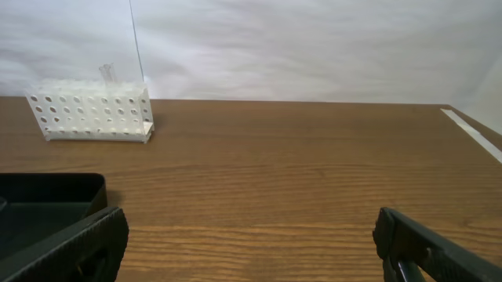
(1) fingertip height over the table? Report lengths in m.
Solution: 0.172
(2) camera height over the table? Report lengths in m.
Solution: 0.251
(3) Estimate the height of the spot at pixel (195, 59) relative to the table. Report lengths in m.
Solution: 0.097
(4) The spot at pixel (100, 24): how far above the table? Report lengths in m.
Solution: 0.166
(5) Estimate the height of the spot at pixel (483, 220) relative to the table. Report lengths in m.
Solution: 0.000
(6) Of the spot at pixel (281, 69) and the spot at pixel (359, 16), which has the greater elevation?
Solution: spot at pixel (359, 16)
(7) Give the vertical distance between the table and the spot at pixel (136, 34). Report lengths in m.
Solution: 0.148
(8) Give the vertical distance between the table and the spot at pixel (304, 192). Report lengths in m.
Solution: 0.000
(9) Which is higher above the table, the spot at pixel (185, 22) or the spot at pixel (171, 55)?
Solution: spot at pixel (185, 22)
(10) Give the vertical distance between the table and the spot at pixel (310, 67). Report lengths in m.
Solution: 0.086
